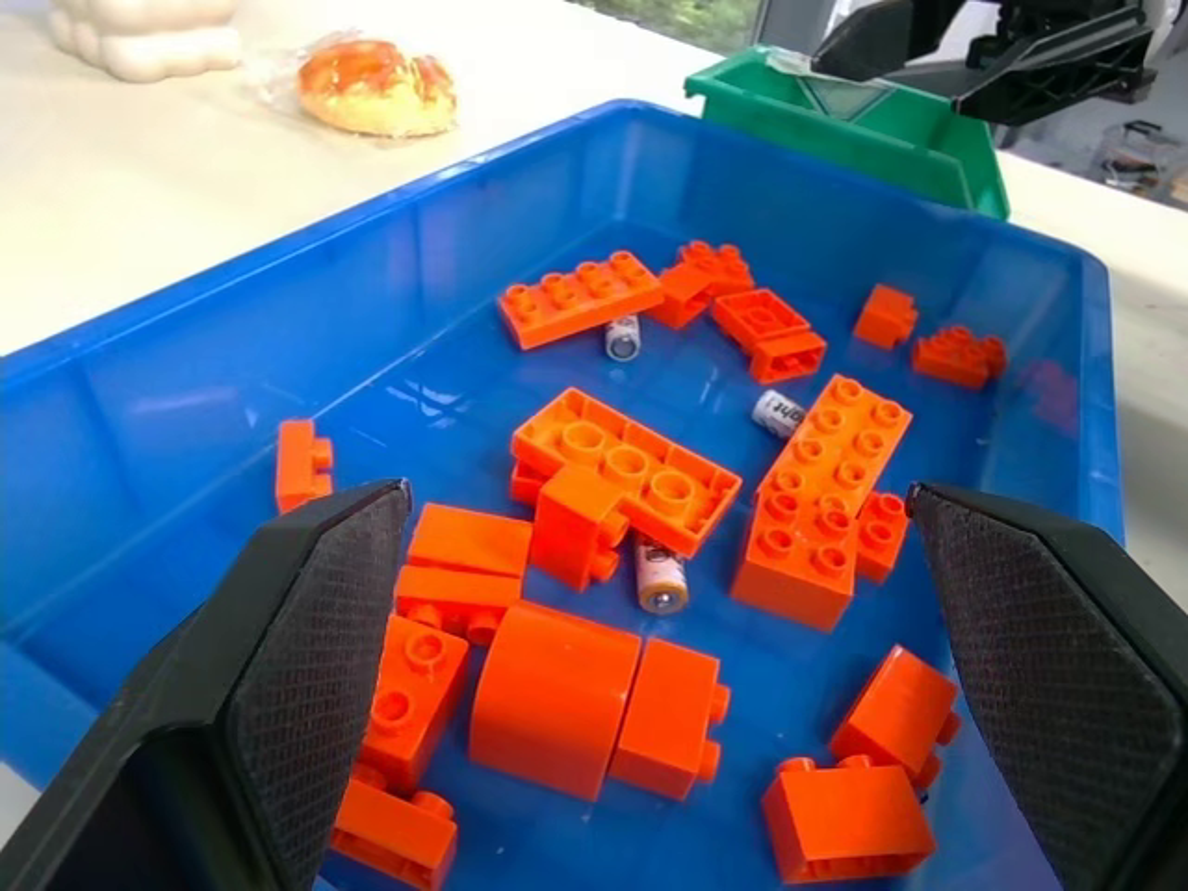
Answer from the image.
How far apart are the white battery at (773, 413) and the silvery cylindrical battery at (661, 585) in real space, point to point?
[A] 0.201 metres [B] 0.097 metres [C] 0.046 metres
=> [B]
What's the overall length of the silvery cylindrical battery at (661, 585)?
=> 0.019 metres.
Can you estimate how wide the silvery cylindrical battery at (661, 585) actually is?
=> 0.013 metres.
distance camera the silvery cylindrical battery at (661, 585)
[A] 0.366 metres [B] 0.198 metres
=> [B]
